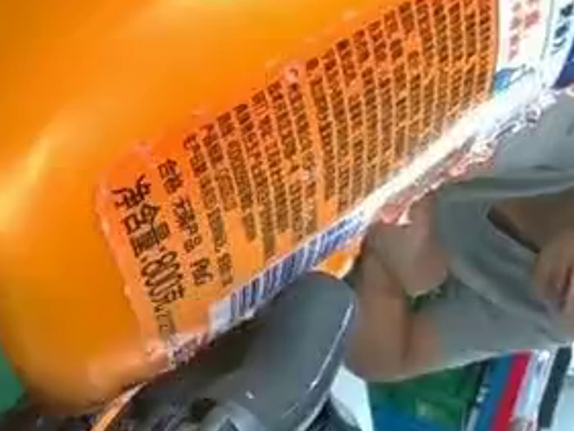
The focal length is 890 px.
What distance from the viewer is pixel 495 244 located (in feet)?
3.223

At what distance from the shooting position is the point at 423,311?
108.3 cm

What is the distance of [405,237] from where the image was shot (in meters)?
1.041

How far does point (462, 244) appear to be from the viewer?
101.3 cm
